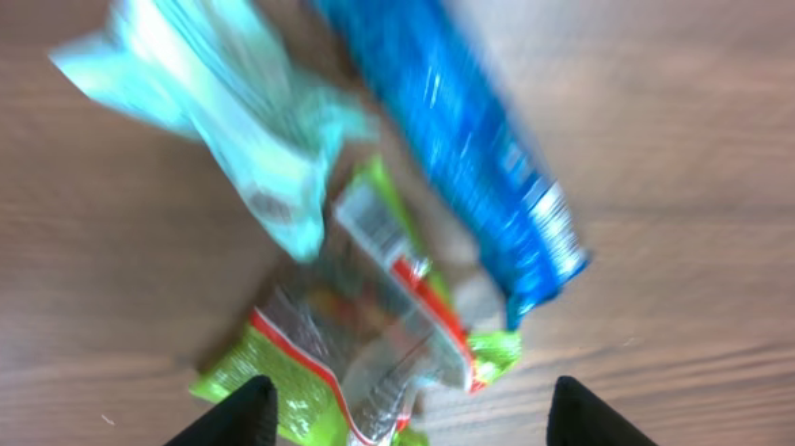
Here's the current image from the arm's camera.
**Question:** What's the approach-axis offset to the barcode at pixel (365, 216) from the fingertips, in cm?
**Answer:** approx. 12.0 cm

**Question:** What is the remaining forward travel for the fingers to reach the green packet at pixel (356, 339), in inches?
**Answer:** approx. 3.6 in

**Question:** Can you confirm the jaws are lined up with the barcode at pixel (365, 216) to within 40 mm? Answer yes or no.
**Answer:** yes

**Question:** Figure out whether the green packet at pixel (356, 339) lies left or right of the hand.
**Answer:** left

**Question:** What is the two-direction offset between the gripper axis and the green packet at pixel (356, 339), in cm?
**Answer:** left: 2.3 cm and down: 5.5 cm

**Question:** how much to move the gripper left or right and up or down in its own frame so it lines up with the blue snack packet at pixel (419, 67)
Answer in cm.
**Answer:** right: 0.5 cm and up: 5.9 cm

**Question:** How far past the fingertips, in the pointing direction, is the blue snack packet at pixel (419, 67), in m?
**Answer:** approx. 0.111 m

